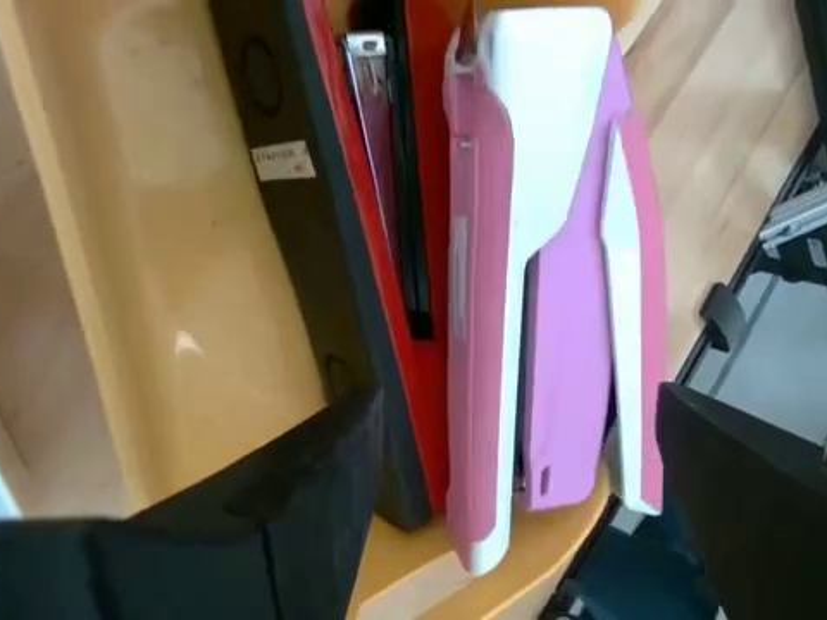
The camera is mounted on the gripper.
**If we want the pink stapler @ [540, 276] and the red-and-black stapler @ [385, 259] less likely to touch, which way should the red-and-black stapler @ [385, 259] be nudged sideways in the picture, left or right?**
left

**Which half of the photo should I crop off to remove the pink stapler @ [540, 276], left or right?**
right

